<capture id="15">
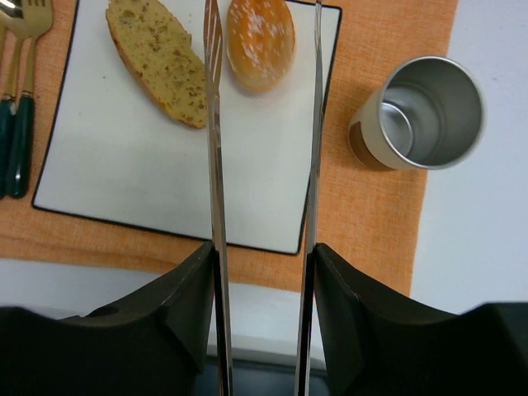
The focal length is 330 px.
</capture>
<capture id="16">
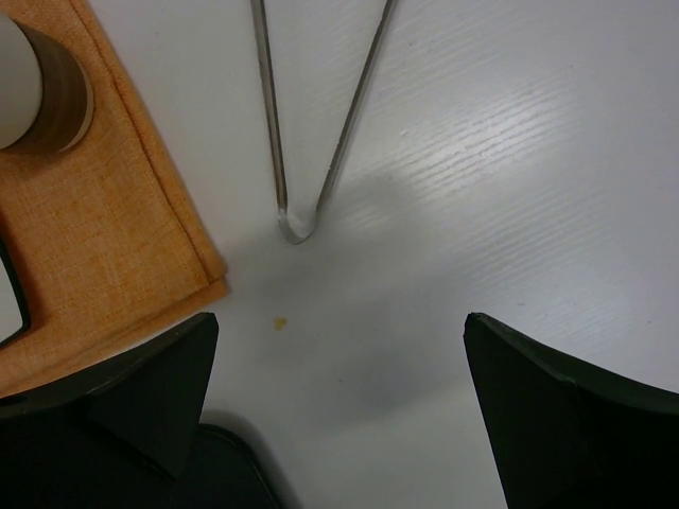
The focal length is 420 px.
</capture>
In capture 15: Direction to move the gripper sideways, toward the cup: right.
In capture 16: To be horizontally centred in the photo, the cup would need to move right.
